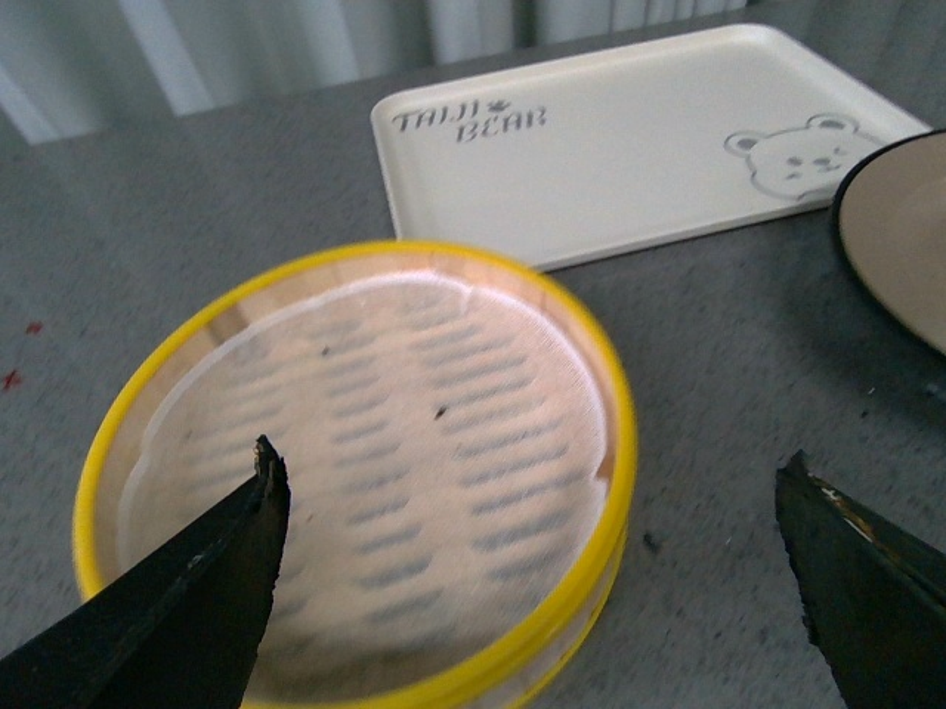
<question>The tan plate located at [892, 198], relative to the gripper: left side or right side?</question>
<answer>right</answer>
<question>In the direction the gripper is pointing, how far off is the tan plate located at [892, 198]?</question>
<answer>around 25.6 cm</answer>
